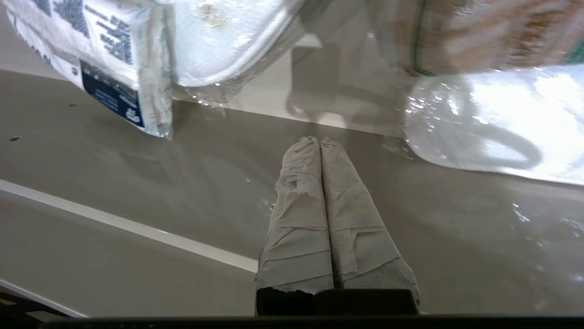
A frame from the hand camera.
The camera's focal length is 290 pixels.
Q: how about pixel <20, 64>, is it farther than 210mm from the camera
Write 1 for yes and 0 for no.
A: 1
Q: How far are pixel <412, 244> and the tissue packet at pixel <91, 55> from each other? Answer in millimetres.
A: 270
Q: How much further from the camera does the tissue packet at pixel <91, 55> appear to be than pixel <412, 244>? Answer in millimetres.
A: 35
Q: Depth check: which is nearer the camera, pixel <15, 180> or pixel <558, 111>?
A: pixel <558, 111>
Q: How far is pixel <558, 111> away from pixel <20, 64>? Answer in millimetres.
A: 548
